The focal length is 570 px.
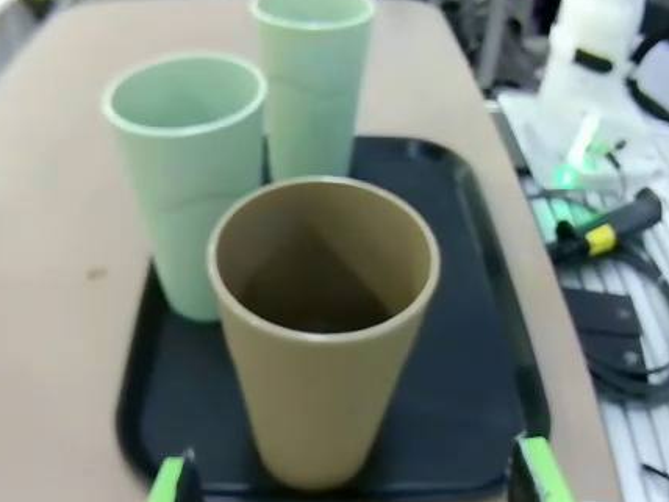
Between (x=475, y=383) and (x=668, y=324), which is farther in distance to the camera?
(x=668, y=324)

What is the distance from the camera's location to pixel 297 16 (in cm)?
38.3

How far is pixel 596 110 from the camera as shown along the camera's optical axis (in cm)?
72.7

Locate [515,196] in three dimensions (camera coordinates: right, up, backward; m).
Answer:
(0.167, 0.051, -0.506)

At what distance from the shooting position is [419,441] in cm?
31.9

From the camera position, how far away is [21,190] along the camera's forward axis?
44.2 cm

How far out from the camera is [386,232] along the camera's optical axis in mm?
246

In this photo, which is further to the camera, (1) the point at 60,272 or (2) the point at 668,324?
(2) the point at 668,324

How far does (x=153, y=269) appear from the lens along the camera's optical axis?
0.388 metres

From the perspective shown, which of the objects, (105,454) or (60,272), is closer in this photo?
(105,454)

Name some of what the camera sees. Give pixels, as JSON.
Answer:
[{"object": "tan cup", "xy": [324, 329]}]

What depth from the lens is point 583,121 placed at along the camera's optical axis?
739mm

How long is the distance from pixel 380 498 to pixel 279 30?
281mm

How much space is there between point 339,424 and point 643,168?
29.76 inches

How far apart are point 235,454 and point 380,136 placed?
34.1 cm

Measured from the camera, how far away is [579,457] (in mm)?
324

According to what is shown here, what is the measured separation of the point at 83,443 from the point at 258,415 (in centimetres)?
12.3

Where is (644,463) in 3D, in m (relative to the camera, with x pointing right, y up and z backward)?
(0.311, -0.205, -0.478)
